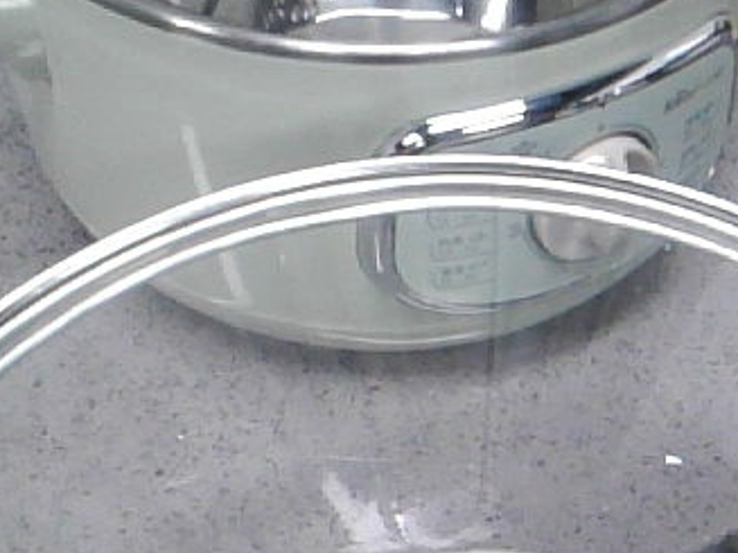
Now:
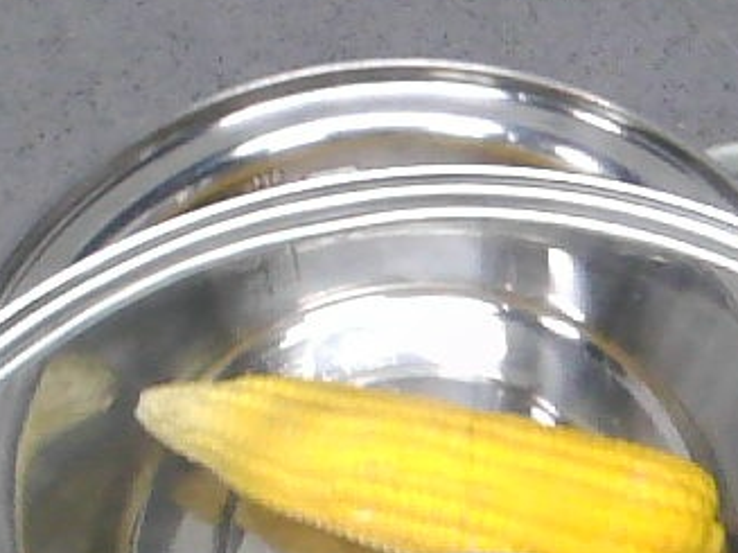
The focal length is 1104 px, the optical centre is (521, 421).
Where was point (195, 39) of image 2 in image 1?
out of view
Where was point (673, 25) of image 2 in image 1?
out of view
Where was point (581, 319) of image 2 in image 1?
out of view
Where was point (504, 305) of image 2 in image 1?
out of view
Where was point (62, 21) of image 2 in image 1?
out of view
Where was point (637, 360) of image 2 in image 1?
out of view
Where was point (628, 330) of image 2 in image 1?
out of view
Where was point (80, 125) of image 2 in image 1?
out of view
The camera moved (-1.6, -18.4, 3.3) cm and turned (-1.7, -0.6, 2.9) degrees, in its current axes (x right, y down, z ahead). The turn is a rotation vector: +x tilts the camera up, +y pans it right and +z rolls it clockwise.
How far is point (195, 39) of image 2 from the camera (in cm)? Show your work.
Match in image 1: out of view, so can't triangulate
Estimated depth ≈ 54.8 cm
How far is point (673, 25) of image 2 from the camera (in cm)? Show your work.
Match in image 1: out of view, so can't triangulate
Estimated depth ≈ 56.5 cm
